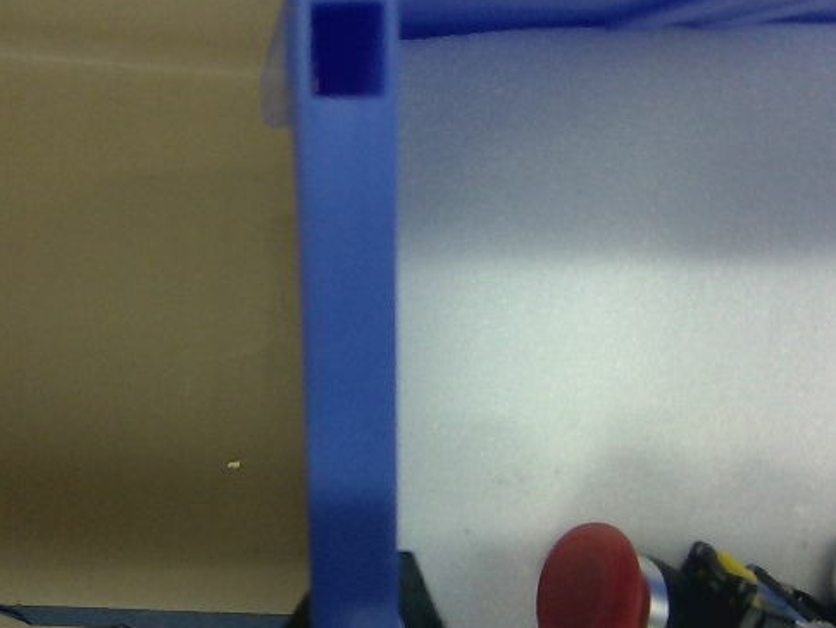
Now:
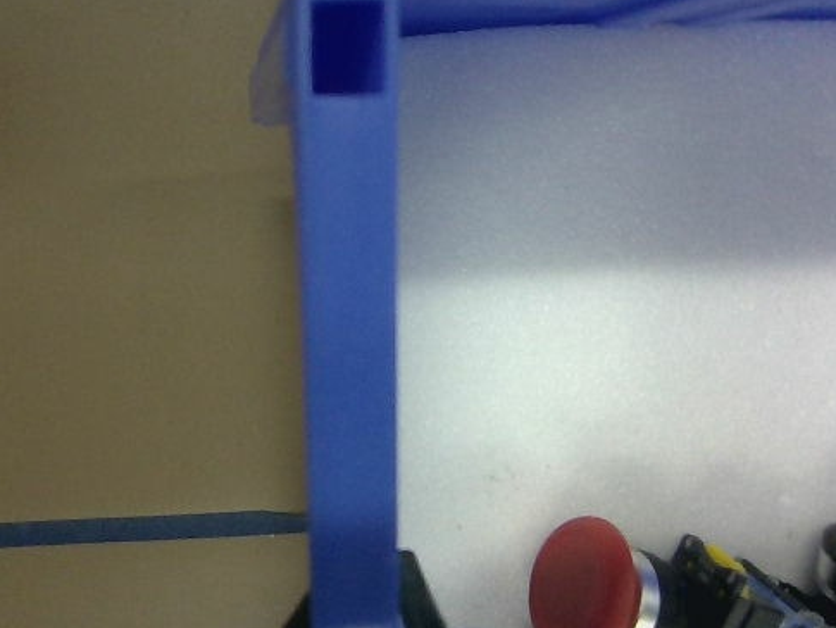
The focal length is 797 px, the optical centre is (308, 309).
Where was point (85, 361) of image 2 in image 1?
out of view
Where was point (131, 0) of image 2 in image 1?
out of view
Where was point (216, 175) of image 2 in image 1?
out of view
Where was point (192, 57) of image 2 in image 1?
out of view
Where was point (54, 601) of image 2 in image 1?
out of view
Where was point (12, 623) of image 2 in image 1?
out of view
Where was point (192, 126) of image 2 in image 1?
out of view
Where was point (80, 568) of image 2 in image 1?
out of view
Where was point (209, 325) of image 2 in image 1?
out of view
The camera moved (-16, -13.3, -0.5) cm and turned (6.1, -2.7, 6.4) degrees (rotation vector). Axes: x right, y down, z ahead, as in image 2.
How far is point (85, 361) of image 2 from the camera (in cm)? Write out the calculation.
In image 1: out of view, so can't triangulate
Depth by eye: about 29.6 cm
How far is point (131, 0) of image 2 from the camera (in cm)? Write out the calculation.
In image 1: out of view, so can't triangulate
Depth by eye: about 27.9 cm
